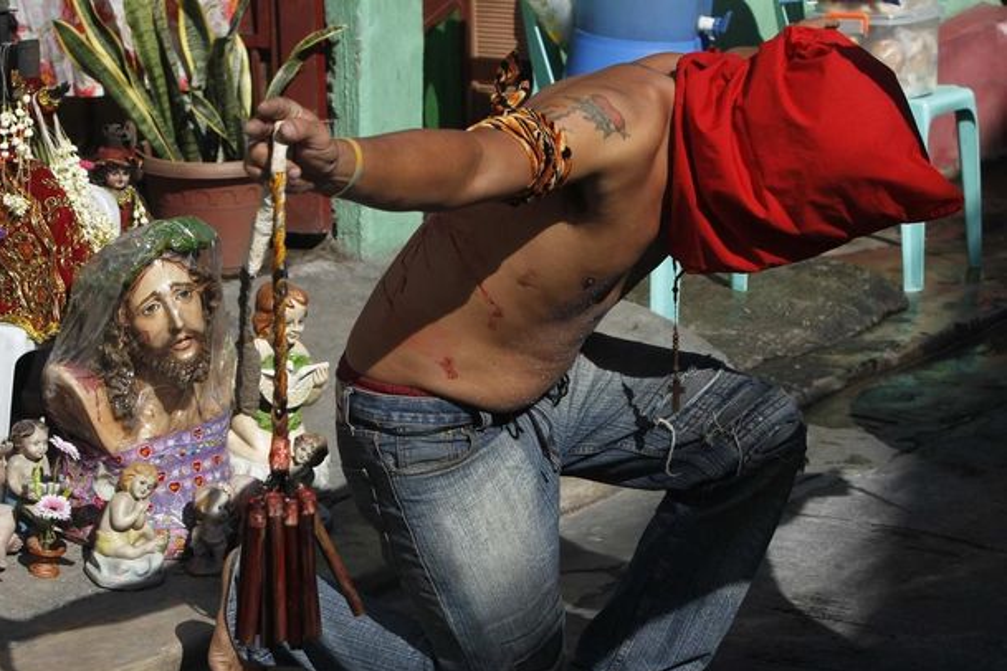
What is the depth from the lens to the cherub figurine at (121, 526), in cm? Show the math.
Opposite edges: (151, 464), (109, 590)
Physical span across the line of sight ≈ 32.6 cm
Apparent span = √((151 - 109)² + (590 - 464)²) = 133 px
Focal length ≈ 1870 px
Depth = focal length × physical span / apparent span = 1870 × 32.6 / 133 = 458.4 cm
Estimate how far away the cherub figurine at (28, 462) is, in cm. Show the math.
Opposite edges: (27, 418), (27, 503)
Physical span across the line of sight ≈ 21.4 cm
Apparent span = 503 - 418 = 85 px
Depth = focal length × physical span / apparent span = 1870 × 21.4 / 85 = 470.8 cm
